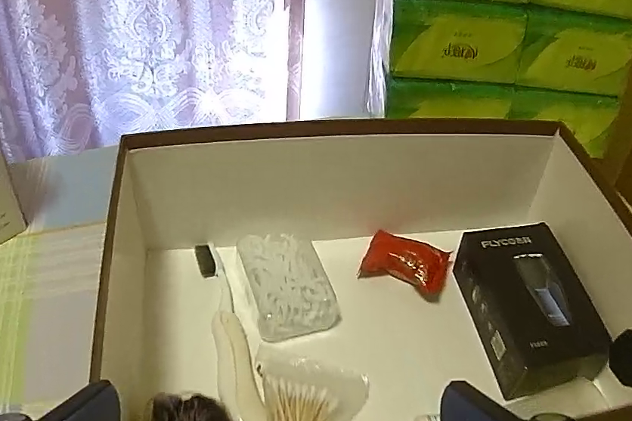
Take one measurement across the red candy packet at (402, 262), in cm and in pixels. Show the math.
Actual span ≈ 6.5 cm
Edge pixels: (366, 251), (446, 276)
Apparent span = √((446 − 366)² + (276 − 251)²) = 84 px
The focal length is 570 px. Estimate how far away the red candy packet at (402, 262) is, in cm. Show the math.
Distance from the camera = focal length × actual span ÷ apparent span = 570 × 6.5 ÷ 84 = 44.1 cm
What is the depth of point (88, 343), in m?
0.391
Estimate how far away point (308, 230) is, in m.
0.453
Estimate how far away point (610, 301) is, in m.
0.355
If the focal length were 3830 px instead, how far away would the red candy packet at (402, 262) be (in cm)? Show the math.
Distance from the camera = focal length × actual span ÷ apparent span = 3830 × 6.5 ÷ 84 = 296.4 cm
